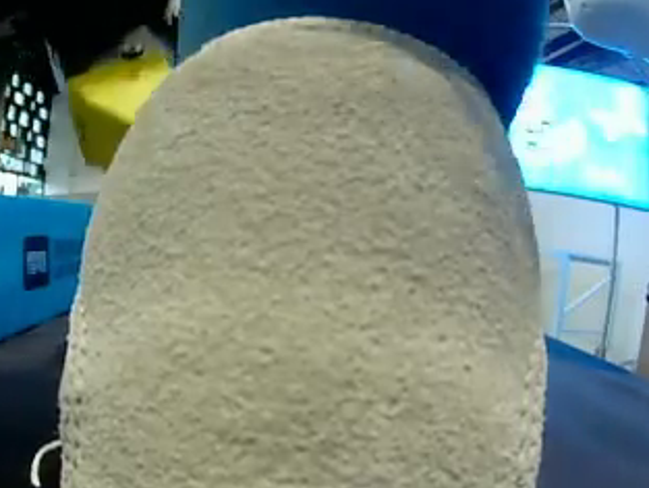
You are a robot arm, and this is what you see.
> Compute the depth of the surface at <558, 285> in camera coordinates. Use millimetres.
3058 millimetres.
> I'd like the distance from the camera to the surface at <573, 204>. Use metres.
3.060 metres.
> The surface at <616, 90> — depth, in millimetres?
1686 millimetres.
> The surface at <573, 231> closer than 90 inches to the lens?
No.
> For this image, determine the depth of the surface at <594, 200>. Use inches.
70.3 inches.
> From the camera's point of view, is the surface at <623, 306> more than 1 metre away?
Yes.
